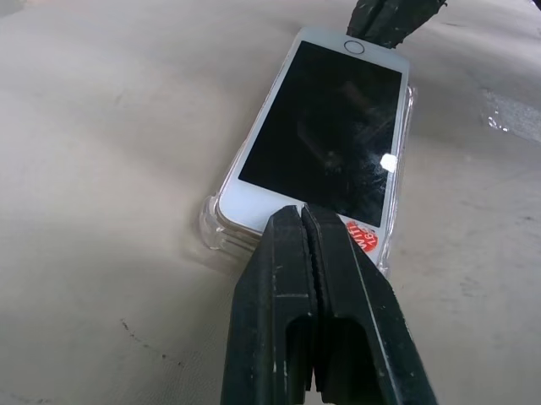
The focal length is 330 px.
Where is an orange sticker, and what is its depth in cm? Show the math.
Pixel: (365, 236)
Edge pixels: (351, 221), (374, 248)
Apparent size = sqrt((374 - 351)**2 + (248 - 221)**2) = 35 px
Real size ~ 1.1 cm
Distance from the camera = focal length * real size / apparent size = 330 * 1.1 / 35 = 10.4 cm
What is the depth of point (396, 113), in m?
0.138
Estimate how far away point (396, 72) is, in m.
0.154
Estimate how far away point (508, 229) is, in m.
0.131
